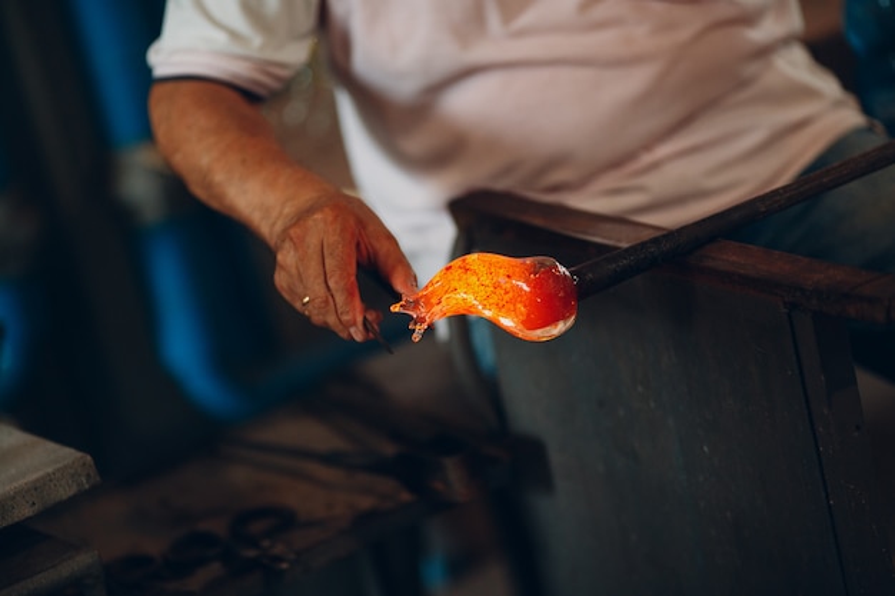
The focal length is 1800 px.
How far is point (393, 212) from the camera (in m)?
1.847
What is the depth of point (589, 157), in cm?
173.8
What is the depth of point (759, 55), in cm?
178.0
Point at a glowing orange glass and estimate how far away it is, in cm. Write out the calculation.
Pixel: (498, 295)
Edges: (392, 305), (576, 296)
Apparent size = sqrt((576 - 392)^2 + (305 - 296)^2) = 184 px
True size: about 14.0 cm
Distance from the camera = focal length * true size / apparent size = 1800 * 14.0 / 184 = 137.0 cm
